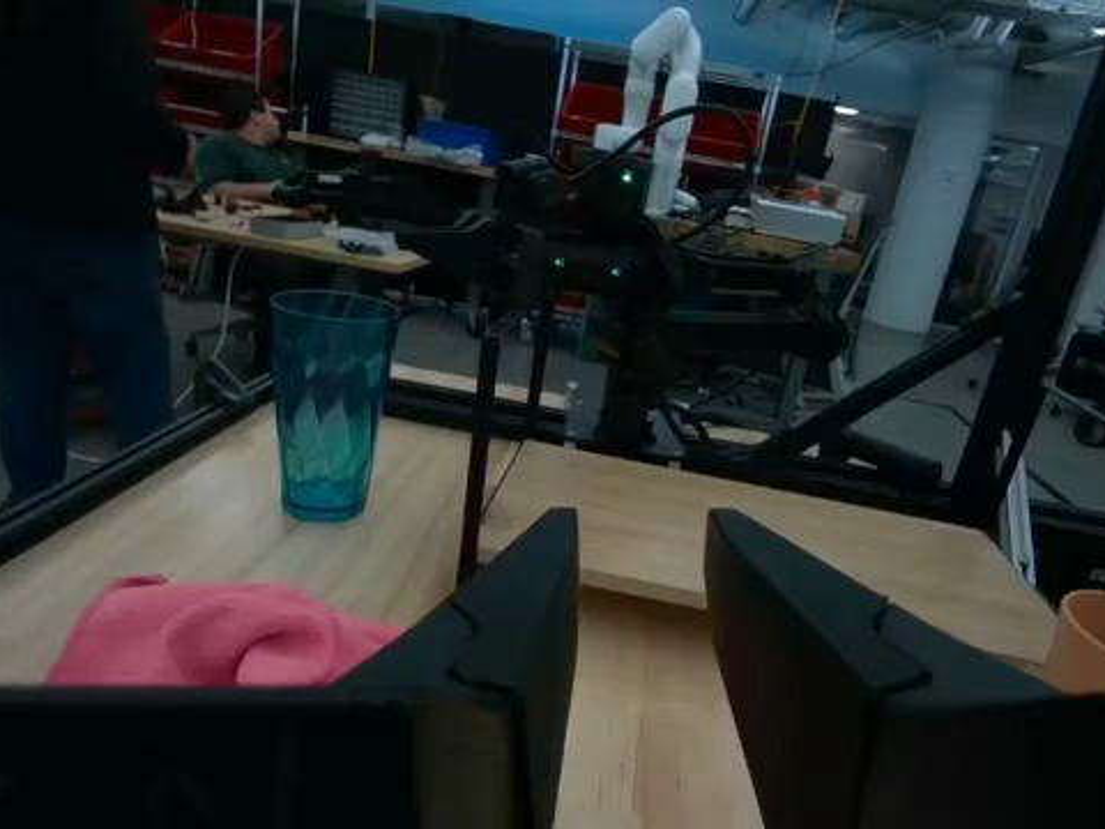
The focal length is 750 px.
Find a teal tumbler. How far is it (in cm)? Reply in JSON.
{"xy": [334, 330], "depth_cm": 49.0}
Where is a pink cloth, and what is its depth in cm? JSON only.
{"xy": [164, 634], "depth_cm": 36.0}
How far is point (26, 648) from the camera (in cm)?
37.7
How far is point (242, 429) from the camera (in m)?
0.673
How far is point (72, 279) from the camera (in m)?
1.375
